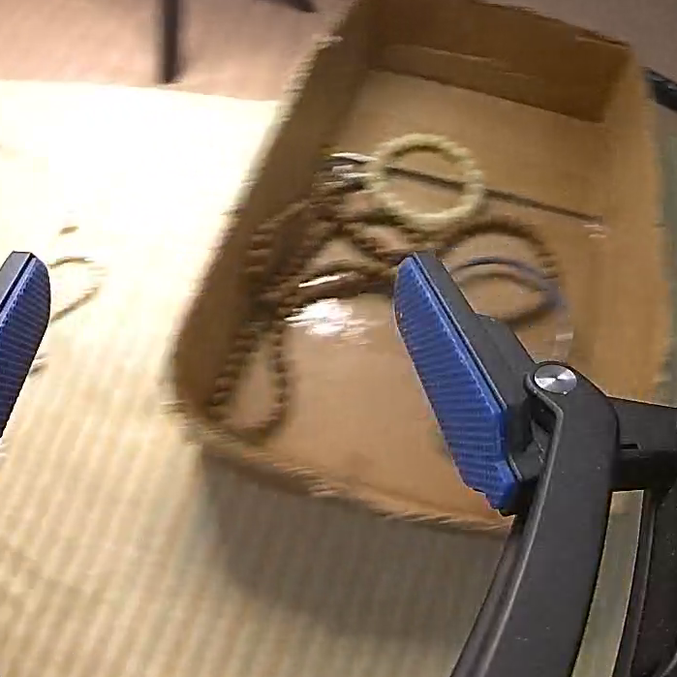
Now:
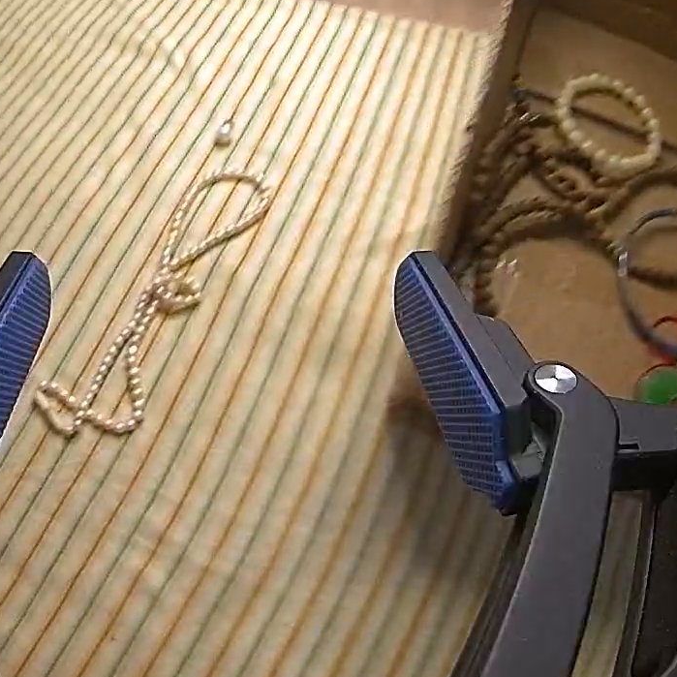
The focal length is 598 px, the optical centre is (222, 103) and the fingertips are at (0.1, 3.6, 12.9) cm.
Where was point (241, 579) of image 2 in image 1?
[83, 591]
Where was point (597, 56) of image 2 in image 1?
[427, 112]
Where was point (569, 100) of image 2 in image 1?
[384, 161]
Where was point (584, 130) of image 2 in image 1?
[397, 189]
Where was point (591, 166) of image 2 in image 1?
[402, 223]
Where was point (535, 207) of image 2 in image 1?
[337, 269]
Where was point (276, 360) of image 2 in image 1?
[104, 412]
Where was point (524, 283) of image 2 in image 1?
[321, 340]
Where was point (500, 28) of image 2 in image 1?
[287, 108]
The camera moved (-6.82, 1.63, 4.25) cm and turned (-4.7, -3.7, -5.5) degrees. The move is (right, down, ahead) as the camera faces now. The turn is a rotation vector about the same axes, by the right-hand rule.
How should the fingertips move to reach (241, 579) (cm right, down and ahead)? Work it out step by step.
Same point in image 1: (83, 591)
Lens distortion: too large to triangulate
Estimated depth ≈ 15.2 cm
Right of the camera ≈ 0.6 cm
Down from the camera ≈ 15.9 cm
From the fingertips = (right, down, depth) - fingertips = (0.6, 15.9, 15.2) - (0.1, 3.6, 12.9) = (0.5, 12.3, 2.3) cm
Between the fingers? no
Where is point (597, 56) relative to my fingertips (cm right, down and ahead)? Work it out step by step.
Same point in image 1: (427, 112)
Lens distortion: too large to triangulate
Estimated depth ≈ 28.3 cm
Right of the camera ≈ 20.8 cm
Down from the camera ≈ -2.6 cm
From the fingertips = (right, down, depth) - fingertips = (20.8, -2.6, 28.3) - (0.1, 3.6, 12.9) = (20.7, -6.2, 15.4) cm
Between the fingers? no
